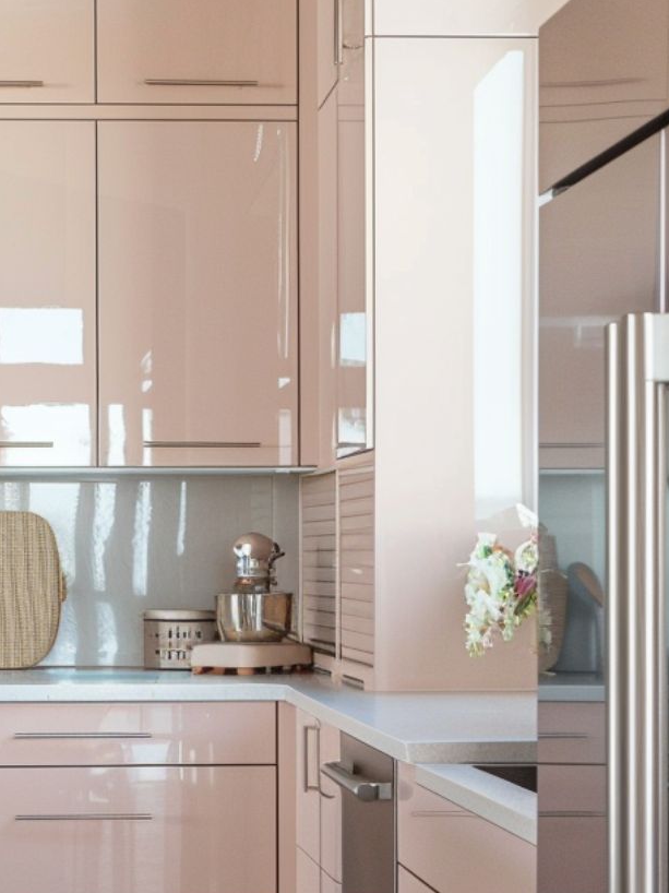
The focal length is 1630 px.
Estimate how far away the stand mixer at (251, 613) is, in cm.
382.4
